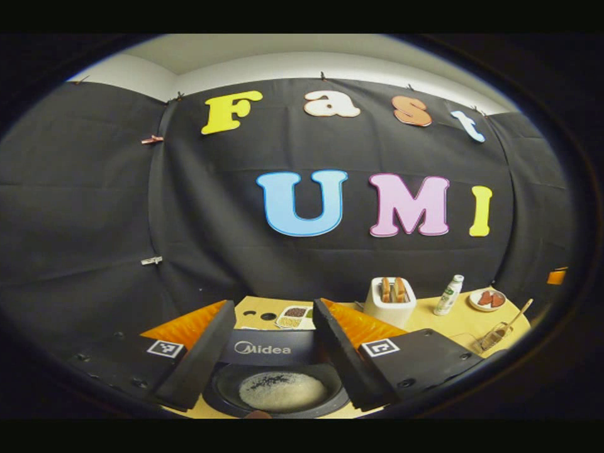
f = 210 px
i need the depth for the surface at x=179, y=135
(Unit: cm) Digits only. 74
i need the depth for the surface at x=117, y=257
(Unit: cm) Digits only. 57
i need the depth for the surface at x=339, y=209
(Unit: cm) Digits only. 76
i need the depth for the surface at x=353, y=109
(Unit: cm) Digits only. 69
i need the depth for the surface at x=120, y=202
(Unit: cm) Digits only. 59
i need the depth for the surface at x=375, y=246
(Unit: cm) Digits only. 76
